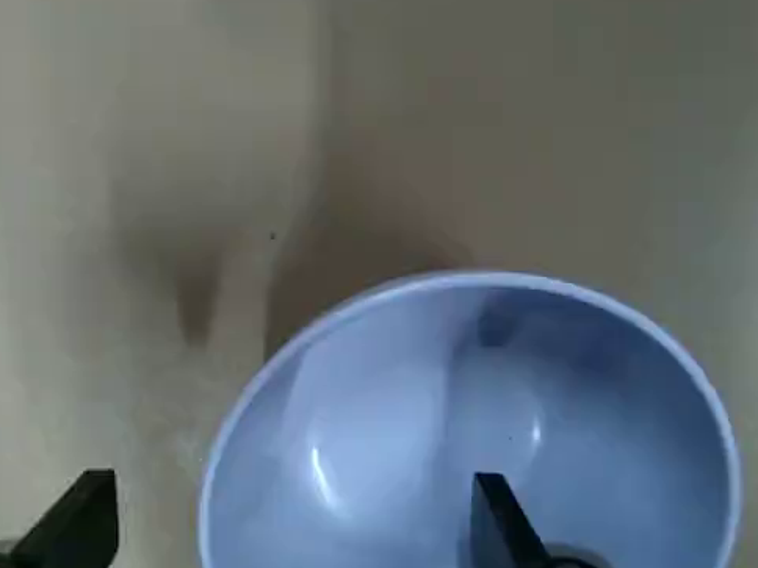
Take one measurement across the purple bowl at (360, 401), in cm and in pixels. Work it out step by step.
Actual size ≈ 13.1 cm
Edges: (197, 517), (717, 396)
Size in the image = √((717 − 197)² + (517 − 396)²) = 534 px
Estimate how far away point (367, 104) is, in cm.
17.5
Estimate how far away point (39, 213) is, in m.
0.181
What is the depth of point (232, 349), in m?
0.194
